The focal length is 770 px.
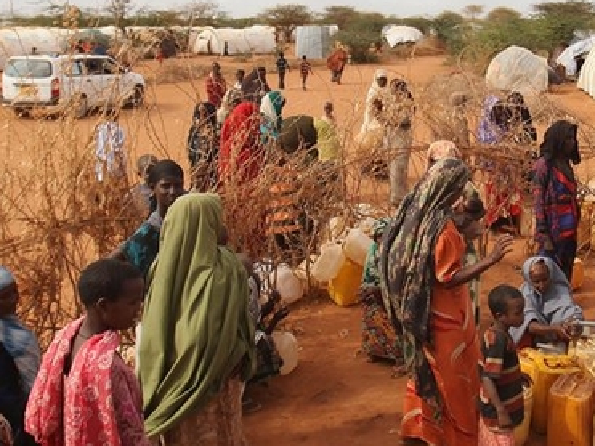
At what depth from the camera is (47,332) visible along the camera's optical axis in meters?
5.23

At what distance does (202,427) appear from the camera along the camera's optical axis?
362 centimetres

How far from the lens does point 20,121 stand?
5.63 meters

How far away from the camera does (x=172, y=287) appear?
3467 millimetres

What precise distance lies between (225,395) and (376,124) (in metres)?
6.02

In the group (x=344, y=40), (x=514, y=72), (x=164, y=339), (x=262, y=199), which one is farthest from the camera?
(x=344, y=40)

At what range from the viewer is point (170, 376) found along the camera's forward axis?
3.47 metres

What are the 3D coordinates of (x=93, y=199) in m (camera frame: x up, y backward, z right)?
(0.15, -5.40, -1.31)

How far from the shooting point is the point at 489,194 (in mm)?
7933

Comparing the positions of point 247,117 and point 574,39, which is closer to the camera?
point 247,117

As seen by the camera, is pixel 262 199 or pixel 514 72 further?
pixel 514 72

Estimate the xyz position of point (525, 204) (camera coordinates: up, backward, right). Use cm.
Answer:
(21, -822, 250)

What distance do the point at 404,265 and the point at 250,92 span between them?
609cm

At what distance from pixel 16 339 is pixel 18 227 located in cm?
168

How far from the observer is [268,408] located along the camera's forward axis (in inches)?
206

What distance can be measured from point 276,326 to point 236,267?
2.74m

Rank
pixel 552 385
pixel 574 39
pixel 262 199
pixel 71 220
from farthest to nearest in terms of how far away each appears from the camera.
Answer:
pixel 574 39, pixel 262 199, pixel 71 220, pixel 552 385

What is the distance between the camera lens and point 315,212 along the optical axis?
682 centimetres

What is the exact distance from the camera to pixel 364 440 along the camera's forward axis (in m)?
4.62

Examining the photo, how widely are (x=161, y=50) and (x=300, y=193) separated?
1620 mm

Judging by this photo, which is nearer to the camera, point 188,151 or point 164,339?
point 164,339

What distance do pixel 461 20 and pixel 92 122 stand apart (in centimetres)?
4444

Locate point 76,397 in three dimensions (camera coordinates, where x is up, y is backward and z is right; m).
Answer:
(-0.56, -2.62, -0.70)
